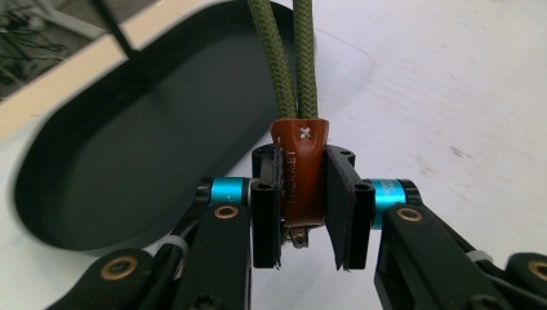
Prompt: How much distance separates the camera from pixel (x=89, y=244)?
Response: Somewhere near 21.4 cm.

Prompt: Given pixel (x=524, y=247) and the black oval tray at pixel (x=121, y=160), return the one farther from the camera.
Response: Looks like the black oval tray at pixel (x=121, y=160).

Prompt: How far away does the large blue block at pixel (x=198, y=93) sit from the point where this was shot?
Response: No large blue block in view, so I can't say.

